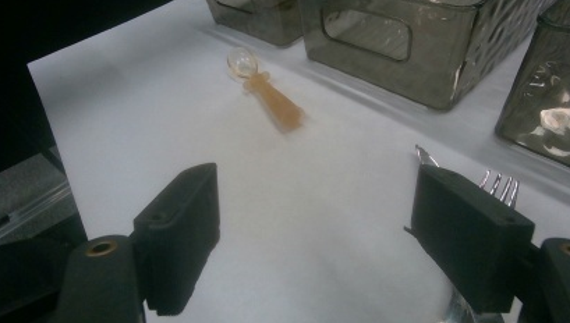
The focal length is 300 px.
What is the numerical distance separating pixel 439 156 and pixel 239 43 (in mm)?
259

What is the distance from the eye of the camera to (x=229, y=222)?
0.19 m

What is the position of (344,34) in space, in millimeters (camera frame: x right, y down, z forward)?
(48, -103, 243)

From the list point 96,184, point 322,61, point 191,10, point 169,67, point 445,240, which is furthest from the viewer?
point 191,10

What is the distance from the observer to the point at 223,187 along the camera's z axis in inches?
8.40

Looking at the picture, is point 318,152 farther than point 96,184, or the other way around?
point 96,184

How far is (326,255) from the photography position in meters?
0.17

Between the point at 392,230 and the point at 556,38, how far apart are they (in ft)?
0.40

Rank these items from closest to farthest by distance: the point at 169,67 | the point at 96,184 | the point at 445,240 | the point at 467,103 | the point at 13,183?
1. the point at 445,240
2. the point at 467,103
3. the point at 96,184
4. the point at 169,67
5. the point at 13,183

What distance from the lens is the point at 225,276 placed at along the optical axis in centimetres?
17.0

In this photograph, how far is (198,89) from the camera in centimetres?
30.5

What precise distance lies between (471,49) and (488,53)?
0.04 metres

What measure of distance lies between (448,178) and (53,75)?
473 mm

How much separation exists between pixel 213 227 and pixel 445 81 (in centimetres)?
18.2

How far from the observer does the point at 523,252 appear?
66mm

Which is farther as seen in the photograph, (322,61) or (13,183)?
(13,183)

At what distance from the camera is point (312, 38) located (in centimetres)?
27.7

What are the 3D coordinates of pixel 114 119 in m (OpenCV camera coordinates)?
(-0.167, -0.042, 0.299)

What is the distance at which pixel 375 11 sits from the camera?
207 millimetres

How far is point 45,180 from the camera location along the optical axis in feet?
4.26

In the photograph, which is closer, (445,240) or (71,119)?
(445,240)

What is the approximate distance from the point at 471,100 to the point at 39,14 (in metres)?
0.85

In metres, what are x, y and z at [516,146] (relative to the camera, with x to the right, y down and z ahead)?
(0.145, -0.009, 0.187)
